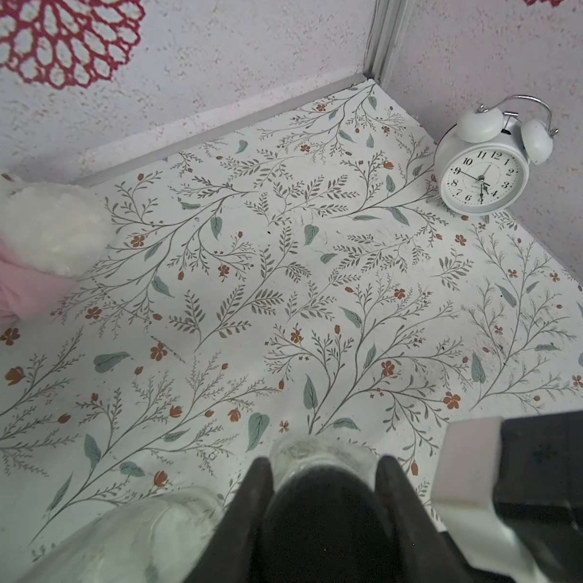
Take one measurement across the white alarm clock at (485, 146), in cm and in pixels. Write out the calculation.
Actual size ~ 10.6 cm
Edge pixels: (456, 124), (527, 177)
Apparent size = sqrt((527 - 456)**2 + (177 - 124)**2) = 89 px
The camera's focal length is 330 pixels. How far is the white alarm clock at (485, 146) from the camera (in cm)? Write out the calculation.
Distance = focal length * actual size / apparent size = 330 * 10.6 / 89 = 39.3 cm
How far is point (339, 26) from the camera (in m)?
0.515
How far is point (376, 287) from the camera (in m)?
0.387
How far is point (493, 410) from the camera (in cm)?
34.4
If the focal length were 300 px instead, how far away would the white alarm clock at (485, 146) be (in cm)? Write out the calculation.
Distance = focal length * actual size / apparent size = 300 * 10.6 / 89 = 35.7 cm
